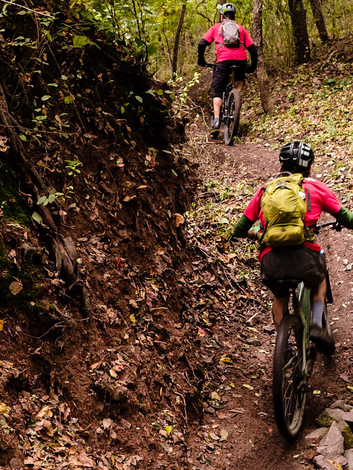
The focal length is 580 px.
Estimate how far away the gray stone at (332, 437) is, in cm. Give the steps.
Endpoints: (337, 423), (318, 453)
Actual size: about 34.8 cm
Size in pixels = sqrt((337 - 318)^2 + (453 - 423)^2) = 36 px
Distance from the camera = focal length * actual size / size in pixels = 580 * 34.8 / 36 = 560.7 cm
